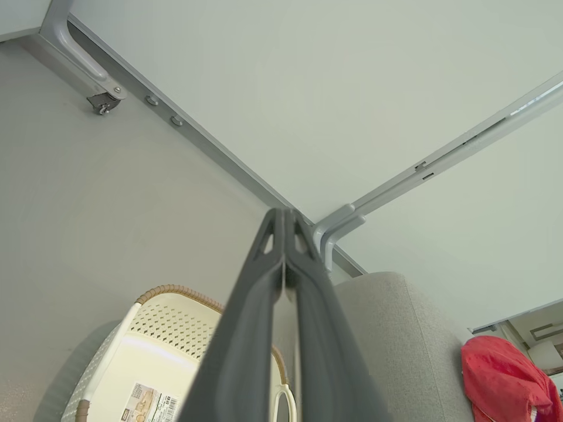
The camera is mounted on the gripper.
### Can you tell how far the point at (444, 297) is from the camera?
I'd estimate 1267 millimeters.

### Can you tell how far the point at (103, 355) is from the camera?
I'd estimate 308 millimeters.

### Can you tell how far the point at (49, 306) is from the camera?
I'd estimate 432 millimeters.

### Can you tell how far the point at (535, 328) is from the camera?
I'd estimate 4158 millimeters.

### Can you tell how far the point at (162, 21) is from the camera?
I'd estimate 661 millimeters.

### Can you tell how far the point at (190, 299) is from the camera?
I'd estimate 447 millimeters.

